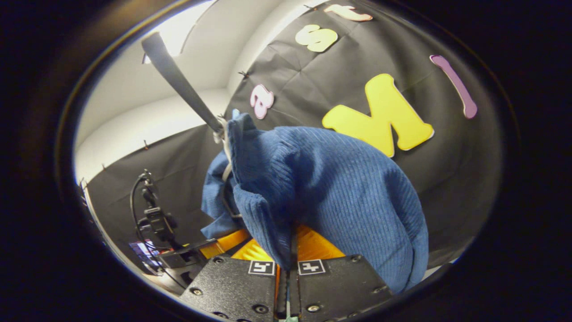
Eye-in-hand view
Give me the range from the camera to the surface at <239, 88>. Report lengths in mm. I'd say 929 millimeters.
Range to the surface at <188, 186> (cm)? The depth is 111.6 centimeters.
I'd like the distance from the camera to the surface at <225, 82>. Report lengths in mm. It's 1643 millimeters away.
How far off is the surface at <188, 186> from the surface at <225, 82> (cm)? The distance is about 169.0 centimeters.
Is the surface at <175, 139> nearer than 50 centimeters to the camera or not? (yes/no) no
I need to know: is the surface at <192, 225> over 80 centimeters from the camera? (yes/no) yes
